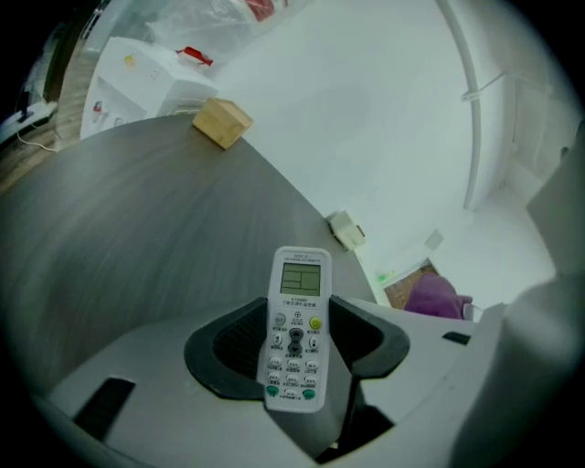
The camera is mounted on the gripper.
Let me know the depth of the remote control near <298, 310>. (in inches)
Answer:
Looks like 3.5 inches.
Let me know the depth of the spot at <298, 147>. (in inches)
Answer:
Looks like 21.3 inches.
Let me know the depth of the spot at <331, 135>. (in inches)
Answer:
Looks like 20.4 inches.
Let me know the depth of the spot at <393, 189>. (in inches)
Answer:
Looks like 29.2 inches.
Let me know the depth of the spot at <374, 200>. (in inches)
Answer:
Looks like 30.7 inches.
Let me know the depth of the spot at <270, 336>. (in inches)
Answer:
Looks like 3.1 inches.
